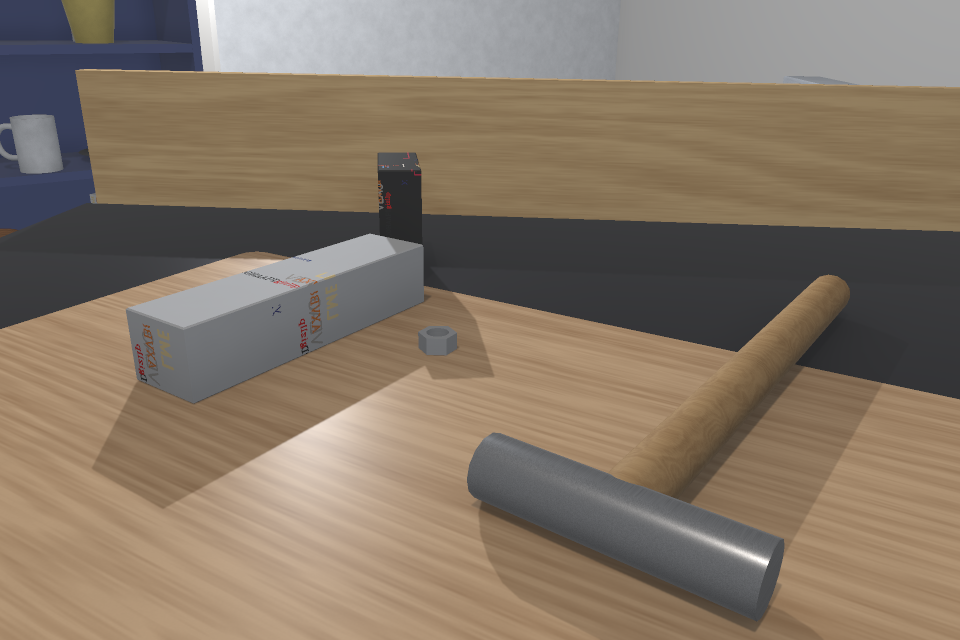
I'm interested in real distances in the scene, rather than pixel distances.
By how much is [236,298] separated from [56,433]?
104 mm

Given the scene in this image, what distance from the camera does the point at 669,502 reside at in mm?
260

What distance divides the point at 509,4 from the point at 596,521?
3.92 m

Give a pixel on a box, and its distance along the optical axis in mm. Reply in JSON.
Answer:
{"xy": [271, 314], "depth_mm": 405}

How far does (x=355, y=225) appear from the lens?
70.5 cm

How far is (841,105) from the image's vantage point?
0.72 meters

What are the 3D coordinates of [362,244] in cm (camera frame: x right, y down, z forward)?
(-7.6, -4.9, 49.8)

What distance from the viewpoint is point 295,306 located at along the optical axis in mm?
418

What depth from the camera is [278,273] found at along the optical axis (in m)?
0.44

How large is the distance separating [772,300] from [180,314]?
1.246 feet

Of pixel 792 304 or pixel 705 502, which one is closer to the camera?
pixel 705 502

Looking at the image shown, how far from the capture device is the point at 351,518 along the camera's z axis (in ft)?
0.96

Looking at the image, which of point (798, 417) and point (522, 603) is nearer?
point (522, 603)

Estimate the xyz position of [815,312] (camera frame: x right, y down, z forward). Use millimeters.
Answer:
(192, -4, 442)

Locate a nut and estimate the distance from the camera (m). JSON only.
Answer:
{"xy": [437, 340], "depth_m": 0.431}

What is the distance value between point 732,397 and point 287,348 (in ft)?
0.76

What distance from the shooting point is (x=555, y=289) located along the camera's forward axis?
1.792 feet

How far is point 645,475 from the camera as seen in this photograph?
27.8 centimetres

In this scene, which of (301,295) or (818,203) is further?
(818,203)
